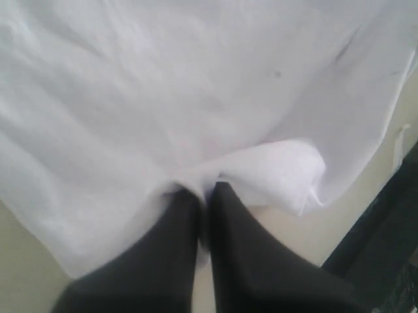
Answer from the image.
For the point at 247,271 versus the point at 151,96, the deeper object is the point at 151,96.
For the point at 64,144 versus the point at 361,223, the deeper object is the point at 361,223.
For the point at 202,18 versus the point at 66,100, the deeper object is the point at 202,18.
